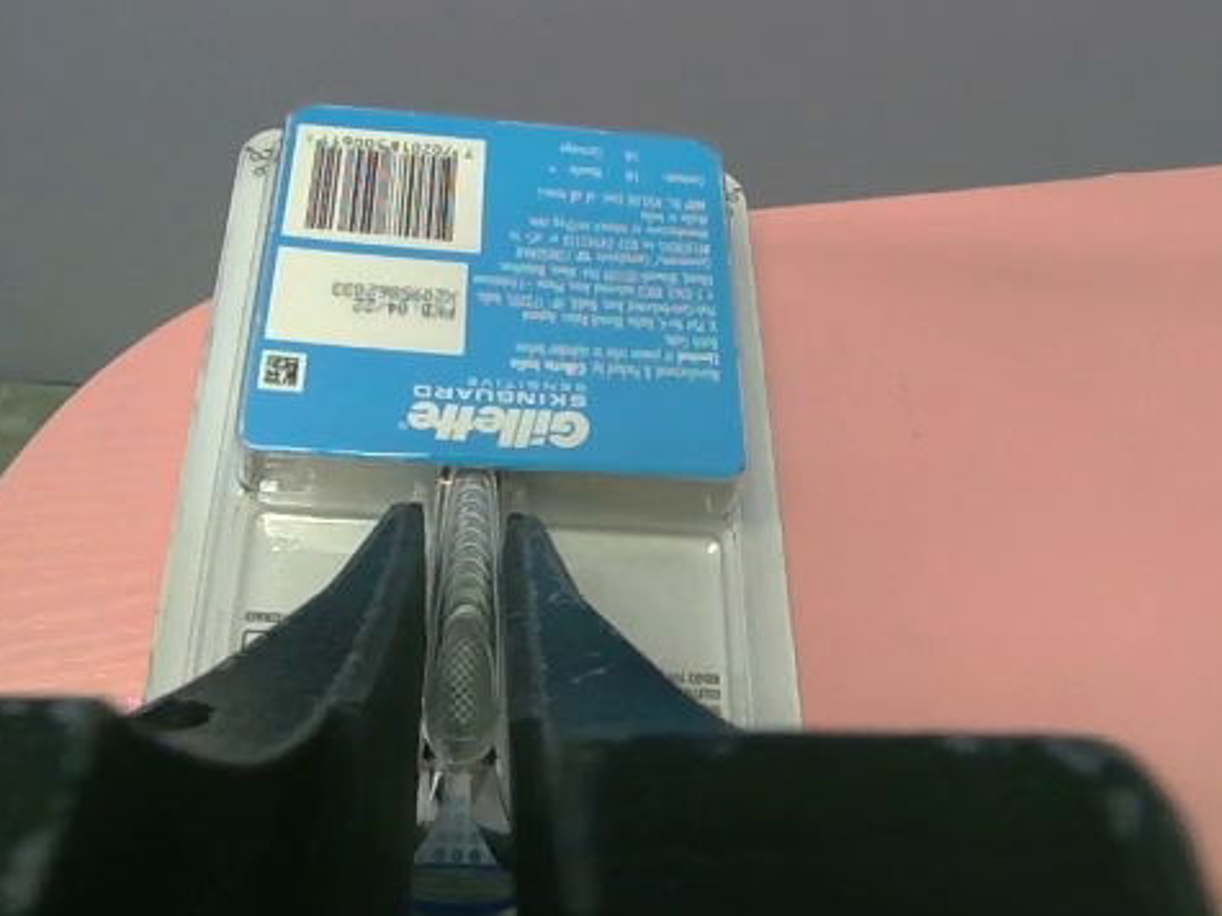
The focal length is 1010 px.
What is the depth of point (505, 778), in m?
0.131
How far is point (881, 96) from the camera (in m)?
0.373
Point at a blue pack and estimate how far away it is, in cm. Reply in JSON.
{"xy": [502, 294], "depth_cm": 16.9}
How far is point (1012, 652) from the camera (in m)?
0.173
